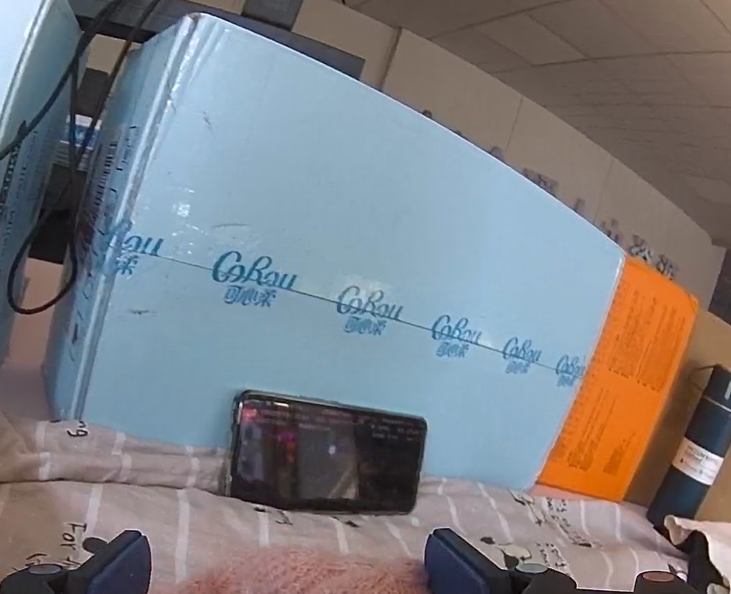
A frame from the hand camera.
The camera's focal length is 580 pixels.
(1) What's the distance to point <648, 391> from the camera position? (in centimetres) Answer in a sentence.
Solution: From the lens, point <648, 391> is about 66.2 cm away.
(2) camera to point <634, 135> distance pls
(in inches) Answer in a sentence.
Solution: The distance from the camera to point <634, 135> is 170.5 in.
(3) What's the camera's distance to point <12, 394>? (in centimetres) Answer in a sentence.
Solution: Looking through the camera, point <12, 394> is about 37.0 cm away.
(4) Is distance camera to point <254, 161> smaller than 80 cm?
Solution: yes
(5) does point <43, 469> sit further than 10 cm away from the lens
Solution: yes
